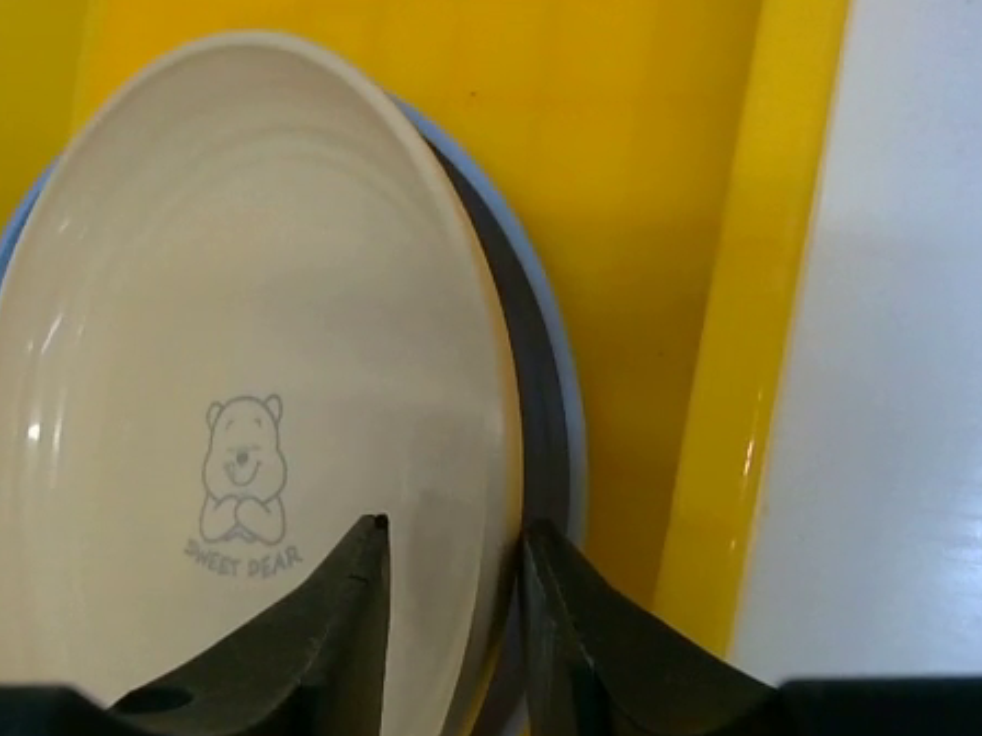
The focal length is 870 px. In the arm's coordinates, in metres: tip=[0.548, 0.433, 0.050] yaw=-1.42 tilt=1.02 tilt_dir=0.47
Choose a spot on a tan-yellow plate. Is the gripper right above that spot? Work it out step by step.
Tan-yellow plate: pixel (246, 340)
Spot straight below the gripper: (459, 536)
Error right in the image ≈ -0.075 m
Error up in the image ≈ 0.046 m
Image right, in the arm's axes = (cos(yaw), sin(yaw)) = (cos(-1.42), sin(-1.42)) = (0.150, -0.989)
Image up, in the arm's axes = (-sin(yaw), cos(yaw)) = (0.989, 0.150)
Move = error right * image right + error up * image up = -0.075 * (0.150, -0.989) + 0.046 * (0.989, 0.150) = (0.034, 0.081) m
New position = tip + move = (0.548, 0.433) + (0.034, 0.081) = (0.582, 0.514) m
Length of the move = sqrt(0.034^2 + 0.081^2) = 0.088 m
Lined up (within 0.02 m)? 0.088 >= 0.02, so no
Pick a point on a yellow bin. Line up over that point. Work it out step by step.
Yellow bin: pixel (621, 38)
Spot straight below the gripper: (459, 536)
Error right in the image ≈ 0.019 m
Error up in the image ≈ 0.108 m
Image right, in the arm's axes = (cos(yaw), sin(yaw)) = (cos(-1.42), sin(-1.42)) = (0.150, -0.989)
Image up, in the arm's axes = (-sin(yaw), cos(yaw)) = (0.989, 0.150)
Move = error right * image right + error up * image up = 0.019 * (0.150, -0.989) + 0.108 * (0.989, 0.150) = (0.110, -0.003) m
New position = tip + move = (0.548, 0.433) + (0.110, -0.003) = (0.658, 0.430) m
Length of the move = sqrt(0.110^2 + (-0.003)^2) = 0.110 m
Lined up before moving (within 0.02 m)? 0.110 >= 0.02, so no
